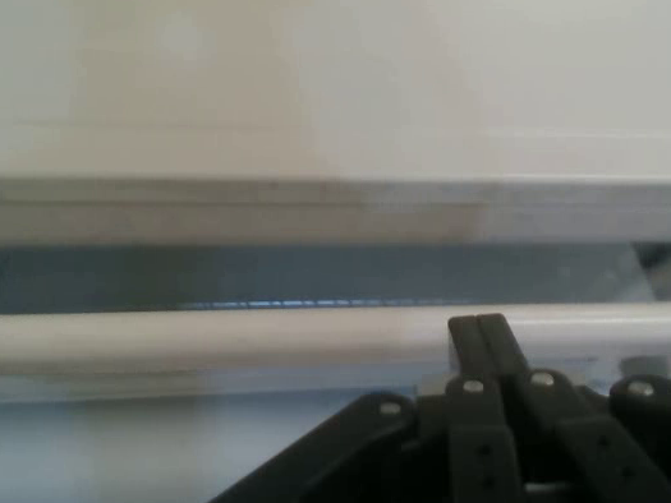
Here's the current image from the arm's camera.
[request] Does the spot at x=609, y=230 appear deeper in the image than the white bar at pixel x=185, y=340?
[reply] Yes.
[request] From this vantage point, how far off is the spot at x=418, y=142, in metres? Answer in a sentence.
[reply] The camera is separated from the spot at x=418, y=142 by 0.278 m.
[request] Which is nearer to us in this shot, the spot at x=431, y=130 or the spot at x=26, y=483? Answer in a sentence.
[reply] The spot at x=431, y=130 and the spot at x=26, y=483 differ in depth, and the closer of them is the spot at x=431, y=130.
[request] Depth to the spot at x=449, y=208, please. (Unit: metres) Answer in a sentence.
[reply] The spot at x=449, y=208 has a depth from the camera of 0.292 m.
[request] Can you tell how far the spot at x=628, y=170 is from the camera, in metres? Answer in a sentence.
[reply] The distance from the camera to the spot at x=628, y=170 is 0.291 m.
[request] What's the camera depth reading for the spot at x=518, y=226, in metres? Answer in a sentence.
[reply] The camera sees the spot at x=518, y=226 at a depth of 0.309 m.
